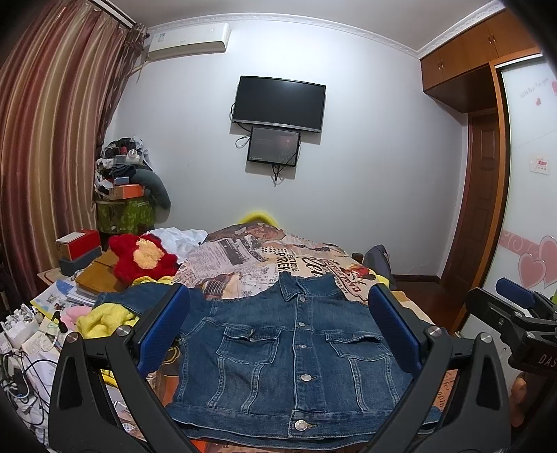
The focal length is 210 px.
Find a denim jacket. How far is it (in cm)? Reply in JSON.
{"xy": [296, 354], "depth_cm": 33.1}
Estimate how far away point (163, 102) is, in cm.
158.5
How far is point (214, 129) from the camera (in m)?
1.666
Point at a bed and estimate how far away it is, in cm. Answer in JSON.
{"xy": [243, 257], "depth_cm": 88.4}
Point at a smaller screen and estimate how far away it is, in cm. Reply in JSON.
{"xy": [273, 145], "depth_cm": 163.1}
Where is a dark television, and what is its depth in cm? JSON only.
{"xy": [280, 99], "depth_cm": 154.7}
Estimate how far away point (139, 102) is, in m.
1.567
